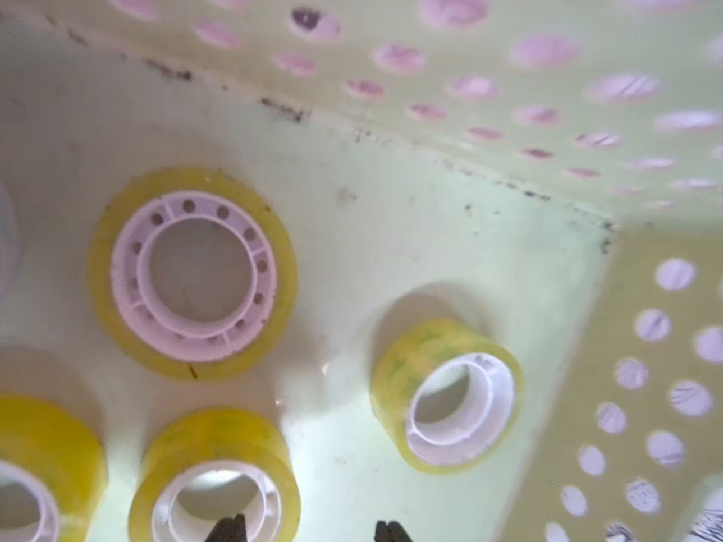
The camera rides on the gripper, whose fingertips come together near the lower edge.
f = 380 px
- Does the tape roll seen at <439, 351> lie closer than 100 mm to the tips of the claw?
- yes
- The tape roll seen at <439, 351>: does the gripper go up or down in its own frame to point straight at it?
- up
